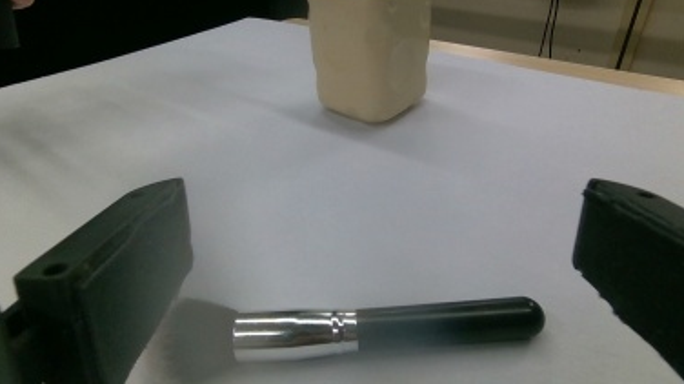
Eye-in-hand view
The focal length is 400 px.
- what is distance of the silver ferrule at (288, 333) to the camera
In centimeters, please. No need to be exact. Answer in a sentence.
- The depth of the silver ferrule at (288, 333) is 16 centimeters.
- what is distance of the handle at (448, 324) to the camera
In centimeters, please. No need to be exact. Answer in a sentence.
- The depth of the handle at (448, 324) is 16 centimeters.
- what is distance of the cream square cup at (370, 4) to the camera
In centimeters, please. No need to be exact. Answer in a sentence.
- The depth of the cream square cup at (370, 4) is 28 centimeters.
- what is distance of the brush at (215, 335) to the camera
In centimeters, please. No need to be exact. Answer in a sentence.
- The depth of the brush at (215, 335) is 18 centimeters.
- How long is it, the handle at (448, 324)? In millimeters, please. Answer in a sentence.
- Measured along its longest side, the handle at (448, 324) is about 76 millimeters.
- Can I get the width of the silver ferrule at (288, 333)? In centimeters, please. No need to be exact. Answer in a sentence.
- The breadth of the silver ferrule at (288, 333) is about 2 centimeters.
